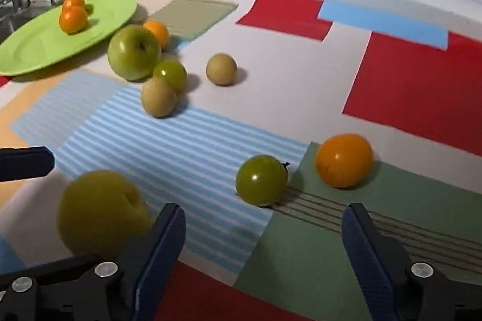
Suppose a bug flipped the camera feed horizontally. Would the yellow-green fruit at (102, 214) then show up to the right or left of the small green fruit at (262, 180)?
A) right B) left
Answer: A)
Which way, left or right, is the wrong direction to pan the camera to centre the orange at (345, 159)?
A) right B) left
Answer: B)
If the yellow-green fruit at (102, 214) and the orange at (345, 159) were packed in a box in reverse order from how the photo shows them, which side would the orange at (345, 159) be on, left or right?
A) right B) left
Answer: B)
